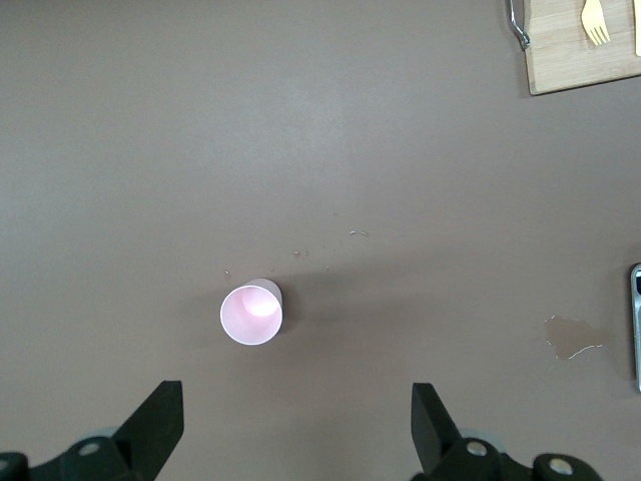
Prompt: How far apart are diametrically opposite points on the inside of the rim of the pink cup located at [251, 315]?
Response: ~2.8 inches

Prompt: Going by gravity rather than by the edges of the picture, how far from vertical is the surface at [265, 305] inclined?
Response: ~88 deg

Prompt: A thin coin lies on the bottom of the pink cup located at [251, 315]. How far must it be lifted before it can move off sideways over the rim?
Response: ~2.9 inches

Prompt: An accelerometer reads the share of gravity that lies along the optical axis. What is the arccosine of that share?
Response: ~8 deg

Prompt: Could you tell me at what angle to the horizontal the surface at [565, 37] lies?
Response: ~1 deg

